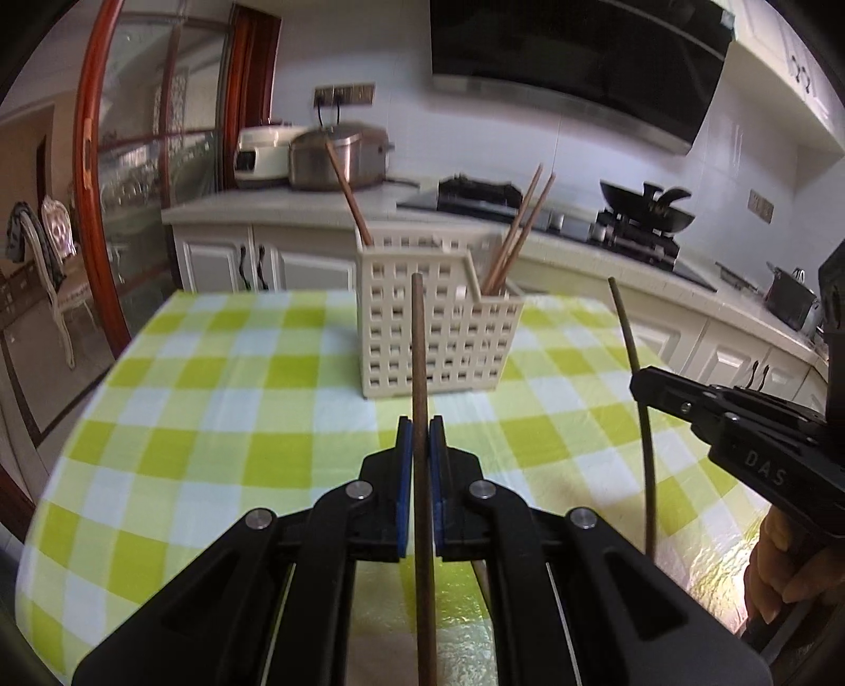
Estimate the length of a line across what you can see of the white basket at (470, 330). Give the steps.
Actual span ≈ 16.3 cm
Edge pixels: (438, 225), (443, 391)
Apparent span = sqrt((443 - 438)^2 + (391 - 225)^2) = 166 px
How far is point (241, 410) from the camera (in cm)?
27.3
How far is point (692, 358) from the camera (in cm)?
58.7
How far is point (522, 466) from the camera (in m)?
0.256
